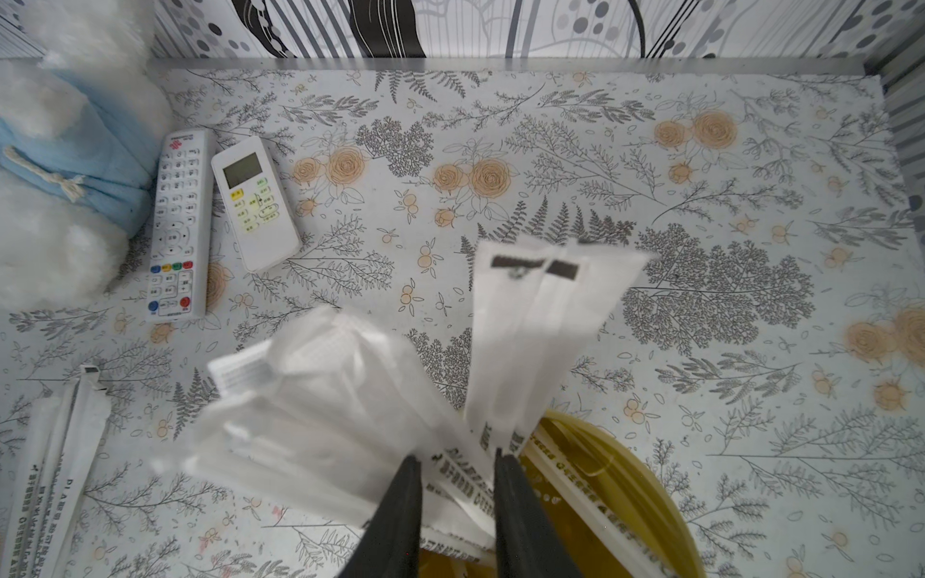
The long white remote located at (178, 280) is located 12.9 inches from the end effector's fingertips.
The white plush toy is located 13.8 inches from the end effector's fingertips.
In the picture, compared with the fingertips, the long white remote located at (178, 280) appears higher.
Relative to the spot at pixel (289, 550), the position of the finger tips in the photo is higher.
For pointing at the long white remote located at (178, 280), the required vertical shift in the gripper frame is down.
